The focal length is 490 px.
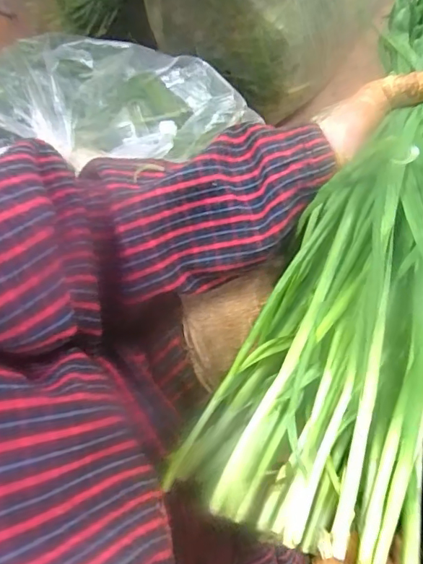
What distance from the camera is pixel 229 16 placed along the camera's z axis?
0.765 metres

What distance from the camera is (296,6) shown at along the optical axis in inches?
29.97

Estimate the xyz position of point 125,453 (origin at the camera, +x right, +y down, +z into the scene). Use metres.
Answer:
(-0.045, 0.095, 0.286)

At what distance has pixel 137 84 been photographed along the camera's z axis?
0.735 meters

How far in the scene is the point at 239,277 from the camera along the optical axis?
361 mm

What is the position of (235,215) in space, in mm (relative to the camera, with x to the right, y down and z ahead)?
(19, -47, 328)

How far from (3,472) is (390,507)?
169mm

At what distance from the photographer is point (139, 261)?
32.2 centimetres

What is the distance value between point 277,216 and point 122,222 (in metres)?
0.101

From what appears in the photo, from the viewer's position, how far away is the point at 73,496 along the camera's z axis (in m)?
0.234

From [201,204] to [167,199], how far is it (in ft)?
0.080

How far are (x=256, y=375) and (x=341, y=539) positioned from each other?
106 millimetres

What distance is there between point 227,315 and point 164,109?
1.604ft

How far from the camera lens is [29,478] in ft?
0.693

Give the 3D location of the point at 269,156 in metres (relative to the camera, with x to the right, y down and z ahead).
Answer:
(0.043, -0.089, 0.329)

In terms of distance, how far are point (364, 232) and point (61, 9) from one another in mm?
836

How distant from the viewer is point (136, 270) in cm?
32.4

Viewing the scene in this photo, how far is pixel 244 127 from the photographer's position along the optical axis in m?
0.346
